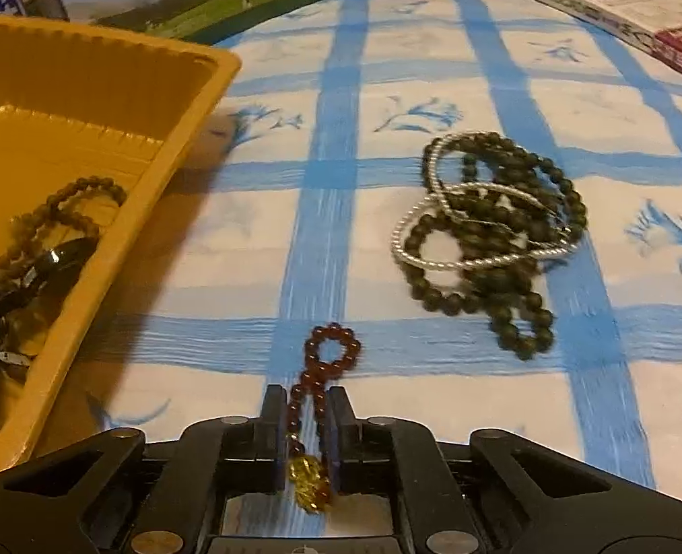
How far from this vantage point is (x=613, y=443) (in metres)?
0.151

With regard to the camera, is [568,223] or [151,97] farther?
[151,97]

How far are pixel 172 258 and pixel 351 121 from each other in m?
0.141

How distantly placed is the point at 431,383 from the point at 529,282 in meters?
0.057

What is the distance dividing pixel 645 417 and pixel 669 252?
0.092 meters

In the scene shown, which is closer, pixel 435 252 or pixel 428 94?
pixel 435 252

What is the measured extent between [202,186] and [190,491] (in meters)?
0.231

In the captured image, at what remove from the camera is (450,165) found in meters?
0.263

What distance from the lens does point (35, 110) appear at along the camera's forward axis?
11.72 inches

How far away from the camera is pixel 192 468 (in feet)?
0.245

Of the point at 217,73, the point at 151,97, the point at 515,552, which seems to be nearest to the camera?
the point at 515,552

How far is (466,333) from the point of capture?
0.192m

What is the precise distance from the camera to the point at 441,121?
11.56 inches

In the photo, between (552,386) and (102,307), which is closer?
(552,386)

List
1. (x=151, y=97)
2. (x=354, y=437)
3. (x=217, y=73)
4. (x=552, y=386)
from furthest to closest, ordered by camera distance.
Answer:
(x=151, y=97), (x=217, y=73), (x=552, y=386), (x=354, y=437)

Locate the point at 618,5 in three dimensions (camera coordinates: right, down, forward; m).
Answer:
(0.272, -0.259, 0.378)

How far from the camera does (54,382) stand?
14.2 cm

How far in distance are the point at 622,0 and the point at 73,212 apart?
51.3 cm

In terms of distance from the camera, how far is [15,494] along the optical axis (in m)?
0.057

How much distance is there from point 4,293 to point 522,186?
24.8 cm

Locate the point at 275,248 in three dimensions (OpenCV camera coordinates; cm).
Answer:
(-3.1, -1.3, 23.5)

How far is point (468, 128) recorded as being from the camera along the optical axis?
285 mm

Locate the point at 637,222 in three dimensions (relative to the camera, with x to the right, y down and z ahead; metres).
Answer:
(0.149, -0.027, 0.219)
